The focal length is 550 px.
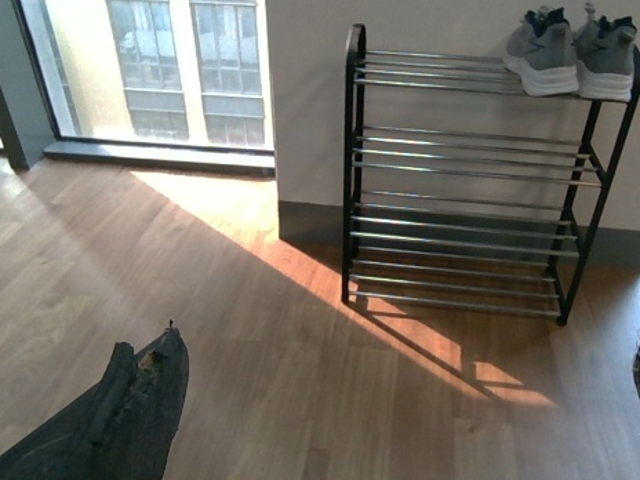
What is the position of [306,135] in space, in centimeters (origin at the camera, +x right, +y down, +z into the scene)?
(-2.8, -23.5, 124.7)

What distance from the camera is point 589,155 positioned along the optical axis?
3.615 feet

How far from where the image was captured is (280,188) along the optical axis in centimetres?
133.9

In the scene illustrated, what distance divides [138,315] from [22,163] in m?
0.914

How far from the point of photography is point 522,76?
33.82 inches

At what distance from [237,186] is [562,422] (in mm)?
1060

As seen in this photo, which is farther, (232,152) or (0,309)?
(232,152)

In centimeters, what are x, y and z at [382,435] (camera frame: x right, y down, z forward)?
(10.2, 31.6, 88.9)

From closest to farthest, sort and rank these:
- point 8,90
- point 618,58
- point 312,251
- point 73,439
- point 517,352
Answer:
point 73,439 < point 618,58 < point 517,352 < point 312,251 < point 8,90

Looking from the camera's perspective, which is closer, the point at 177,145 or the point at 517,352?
the point at 517,352

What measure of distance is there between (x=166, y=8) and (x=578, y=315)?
1336 millimetres

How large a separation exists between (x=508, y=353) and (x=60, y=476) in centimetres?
104.2

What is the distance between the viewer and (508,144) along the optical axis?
116.8cm

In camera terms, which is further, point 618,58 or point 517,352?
point 517,352

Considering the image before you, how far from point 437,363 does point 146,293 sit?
2.097 ft

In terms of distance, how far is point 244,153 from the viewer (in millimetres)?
1723

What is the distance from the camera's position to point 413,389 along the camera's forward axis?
96.0 centimetres

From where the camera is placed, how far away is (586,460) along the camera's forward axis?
0.837 m

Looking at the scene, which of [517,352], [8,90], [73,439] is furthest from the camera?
[8,90]

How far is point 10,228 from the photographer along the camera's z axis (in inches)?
57.18

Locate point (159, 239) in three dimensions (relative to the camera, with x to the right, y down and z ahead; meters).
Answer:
(-0.395, -0.002, 1.389)

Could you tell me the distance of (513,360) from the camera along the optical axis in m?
1.004

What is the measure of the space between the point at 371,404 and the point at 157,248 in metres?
0.685
